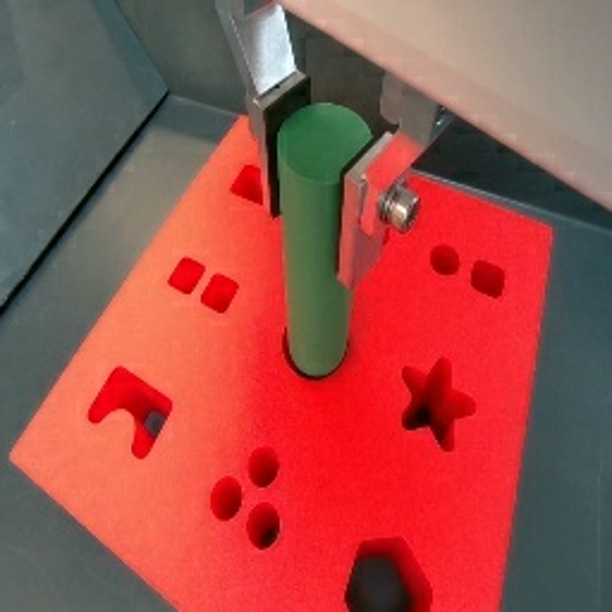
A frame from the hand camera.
<question>Tell me the distance from the viewpoint to the surface at x=364, y=362.
(a) 28.8 centimeters (b) 19.6 centimeters (c) 62.0 centimeters (d) 42.2 centimeters</question>
<answer>b</answer>
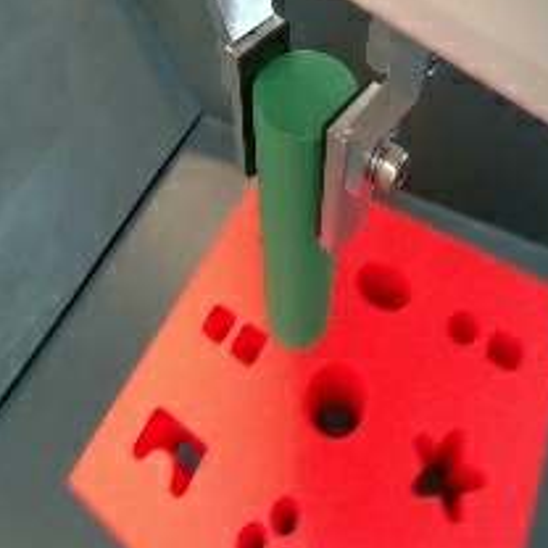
<question>Tell me the distance from the viewpoint to the surface at x=106, y=430.
(a) 13.4 centimeters (b) 7.1 centimeters (c) 25.4 centimeters (d) 3.8 centimeters</question>
<answer>c</answer>
